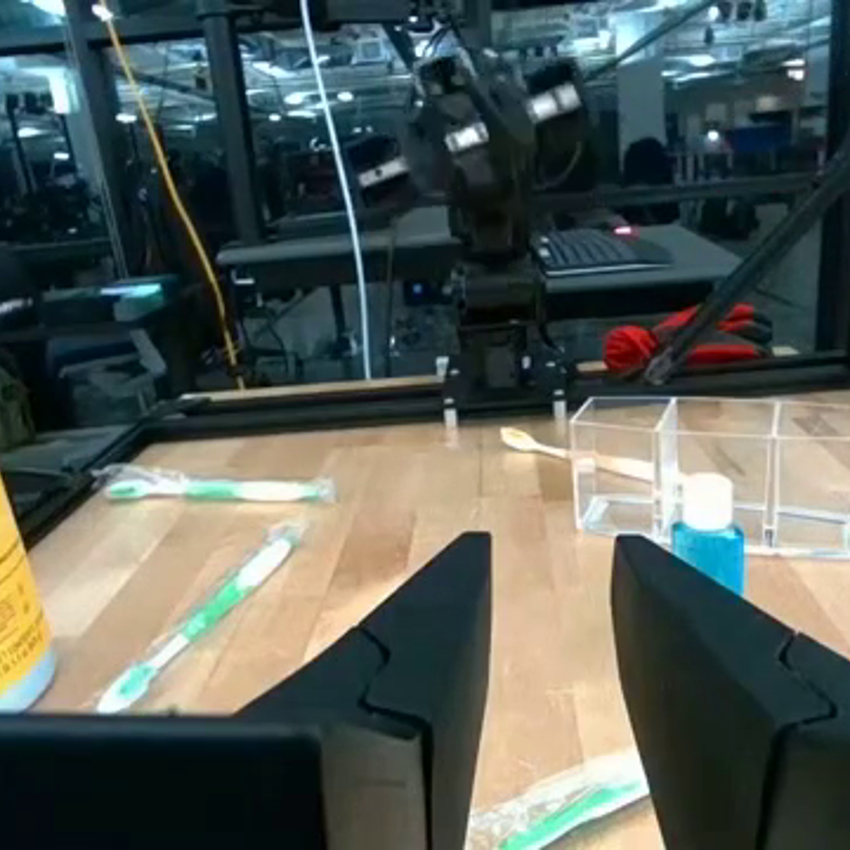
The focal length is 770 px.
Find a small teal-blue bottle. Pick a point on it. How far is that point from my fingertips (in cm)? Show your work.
Where the fingertips would meet: pixel (548, 566), depth ~ 11.0 cm
Small teal-blue bottle: pixel (709, 539), depth ~ 36.5 cm
Ahead = object depth - fingertip depth = 36.5 - 11.0 = 25.5 cm
Right of the fingertips ~ 10.1 cm
Down from the fingertips ~ 3.2 cm
Straight-line distance = sqrt(ahead**2 + right**2 + down**2) = sqrt(25.5**2 + 10.1**2 + 3.2**2) = 27.6 cm
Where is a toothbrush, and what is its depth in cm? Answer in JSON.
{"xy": [126, 692], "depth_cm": 38.0}
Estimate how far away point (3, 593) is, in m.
0.37
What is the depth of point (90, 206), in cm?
289.8
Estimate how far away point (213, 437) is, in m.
0.78
